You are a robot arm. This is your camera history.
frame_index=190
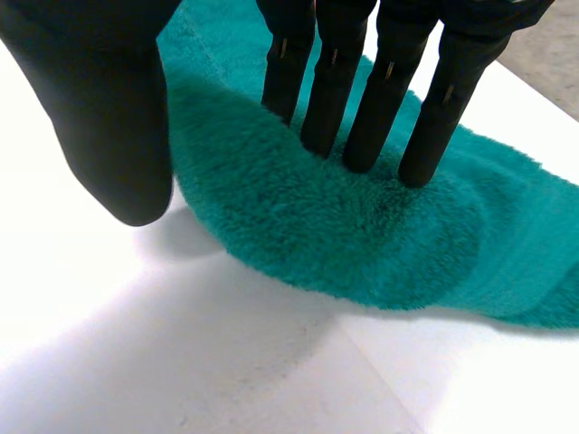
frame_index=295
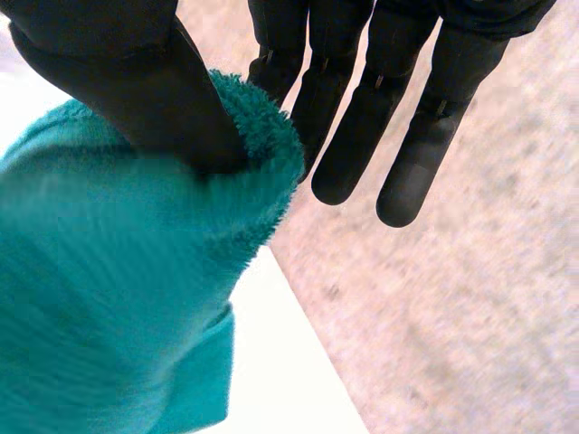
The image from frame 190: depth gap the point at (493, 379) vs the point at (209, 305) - 2.7 centimetres
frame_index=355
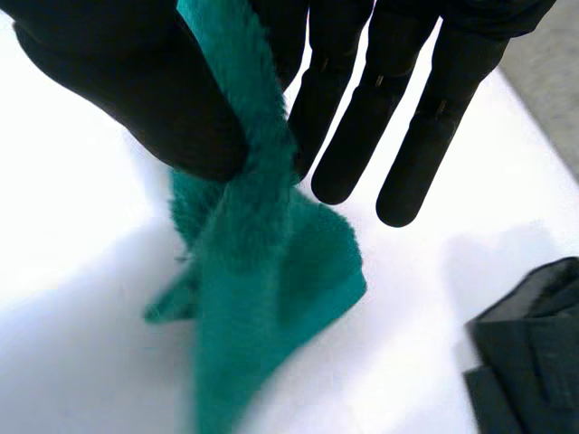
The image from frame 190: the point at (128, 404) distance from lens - 10.2 centimetres
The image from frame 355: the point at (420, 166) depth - 13.1 centimetres
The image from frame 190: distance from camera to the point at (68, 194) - 13.4 centimetres
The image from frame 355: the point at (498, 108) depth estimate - 51.6 centimetres
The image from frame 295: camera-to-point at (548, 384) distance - 48.5 centimetres
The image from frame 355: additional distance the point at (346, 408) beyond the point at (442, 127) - 9.5 centimetres
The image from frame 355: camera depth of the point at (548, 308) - 30.0 centimetres
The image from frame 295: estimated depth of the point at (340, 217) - 63.1 centimetres
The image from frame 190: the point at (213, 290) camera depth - 13.0 centimetres
